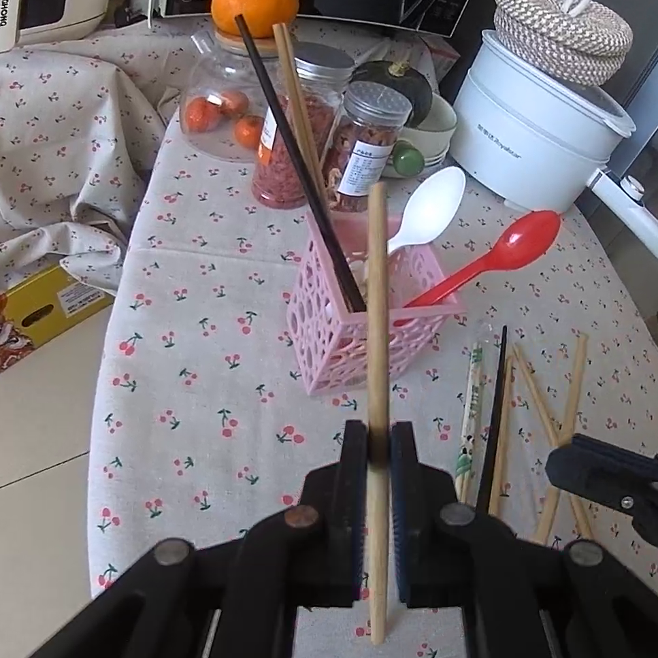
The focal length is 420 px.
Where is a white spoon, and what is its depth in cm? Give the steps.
Pixel: (430, 208)
Opposite edges: (412, 246), (452, 166)
Span in the image = sqrt((452 - 412)^2 + (246 - 166)^2) = 89 px
True span ≈ 5.4 cm
Distance from the camera = focal length * true span / span in the image = 420 * 5.4 / 89 = 25.5 cm
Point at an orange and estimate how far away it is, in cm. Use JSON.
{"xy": [255, 0], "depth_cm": 26.6}
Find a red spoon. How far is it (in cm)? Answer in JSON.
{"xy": [503, 256], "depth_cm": 20.5}
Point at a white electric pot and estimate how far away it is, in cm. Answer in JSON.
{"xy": [539, 120], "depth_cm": 40.1}
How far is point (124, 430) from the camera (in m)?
0.217
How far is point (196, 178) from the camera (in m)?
0.353
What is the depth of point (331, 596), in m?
0.067
